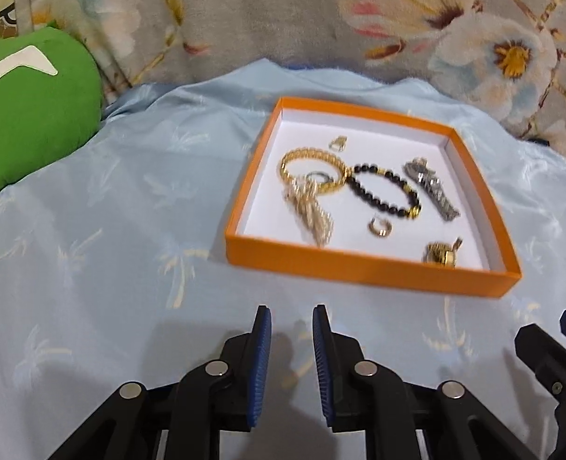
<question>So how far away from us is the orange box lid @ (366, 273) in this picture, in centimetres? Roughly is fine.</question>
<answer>17 cm</answer>
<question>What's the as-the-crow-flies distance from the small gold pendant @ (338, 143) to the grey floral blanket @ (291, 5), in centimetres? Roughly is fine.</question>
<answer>20 cm</answer>
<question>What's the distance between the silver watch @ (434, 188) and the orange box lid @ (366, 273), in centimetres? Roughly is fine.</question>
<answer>13 cm</answer>
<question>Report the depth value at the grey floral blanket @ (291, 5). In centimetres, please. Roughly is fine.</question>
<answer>28 cm</answer>
